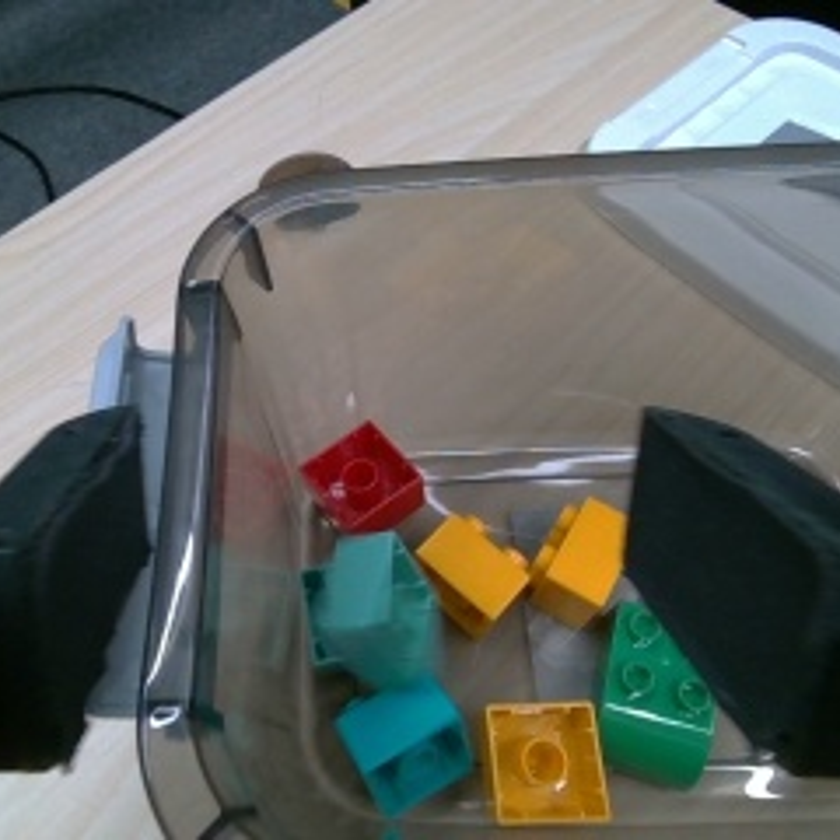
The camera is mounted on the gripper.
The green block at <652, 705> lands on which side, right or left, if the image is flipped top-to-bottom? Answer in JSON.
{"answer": "right"}
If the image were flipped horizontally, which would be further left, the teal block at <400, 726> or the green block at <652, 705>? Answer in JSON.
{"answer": "the green block"}
